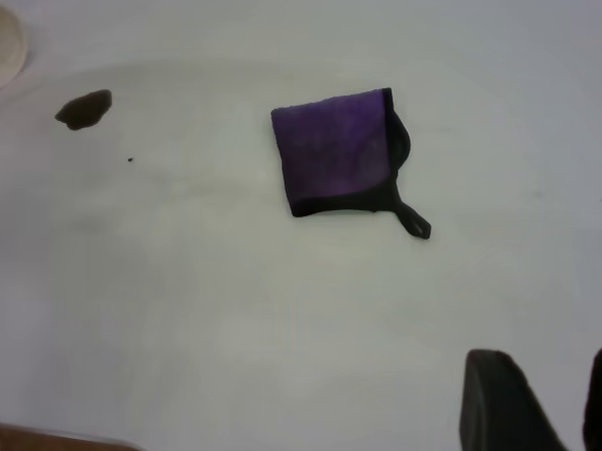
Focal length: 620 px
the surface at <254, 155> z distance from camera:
57.5 cm.
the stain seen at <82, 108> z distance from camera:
60.0 cm.
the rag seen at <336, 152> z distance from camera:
56.4 cm.
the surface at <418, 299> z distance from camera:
50.9 cm.
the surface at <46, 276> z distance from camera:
51.4 cm.
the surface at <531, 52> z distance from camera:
64.2 cm.
